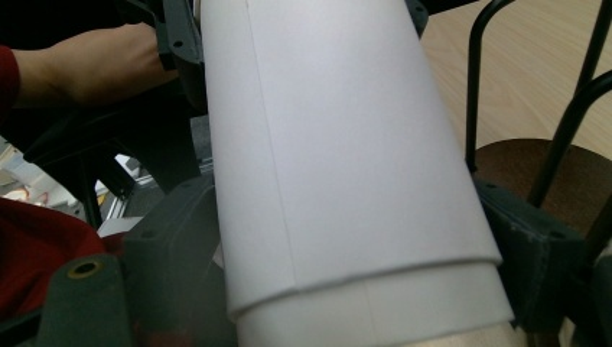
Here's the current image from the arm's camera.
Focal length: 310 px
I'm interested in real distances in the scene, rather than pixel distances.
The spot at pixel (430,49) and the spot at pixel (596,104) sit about 18.7 centimeters from each other.
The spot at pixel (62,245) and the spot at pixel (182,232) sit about 34.2 centimeters from each other.
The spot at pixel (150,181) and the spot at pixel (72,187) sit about 31.5 centimeters from each other.
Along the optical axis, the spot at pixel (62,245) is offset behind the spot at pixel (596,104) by 6.3 centimeters.
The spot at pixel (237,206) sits 7.2 centimeters from the camera.
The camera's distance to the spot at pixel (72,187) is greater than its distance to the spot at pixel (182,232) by 111.8 centimeters.
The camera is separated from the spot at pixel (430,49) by 39.4 centimeters.
